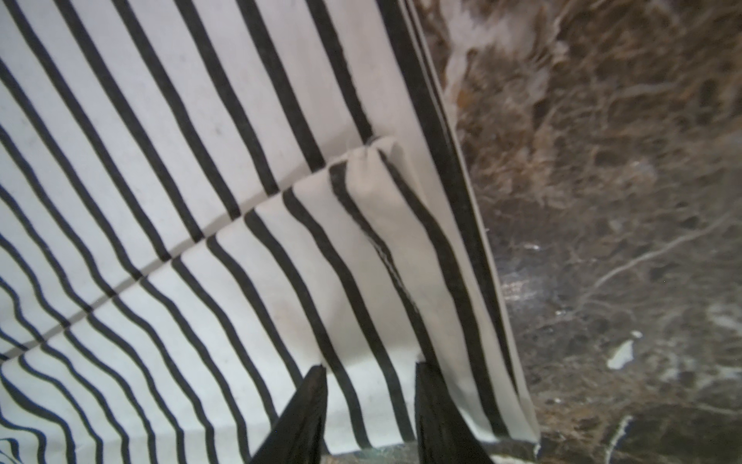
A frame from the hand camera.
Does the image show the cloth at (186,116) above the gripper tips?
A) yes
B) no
A
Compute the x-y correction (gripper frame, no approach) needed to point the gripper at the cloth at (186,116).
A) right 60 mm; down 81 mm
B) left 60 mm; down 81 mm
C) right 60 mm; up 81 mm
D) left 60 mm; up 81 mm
D
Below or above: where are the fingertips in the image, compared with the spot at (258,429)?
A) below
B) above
B
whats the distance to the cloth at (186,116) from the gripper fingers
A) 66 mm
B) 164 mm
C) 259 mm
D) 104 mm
D
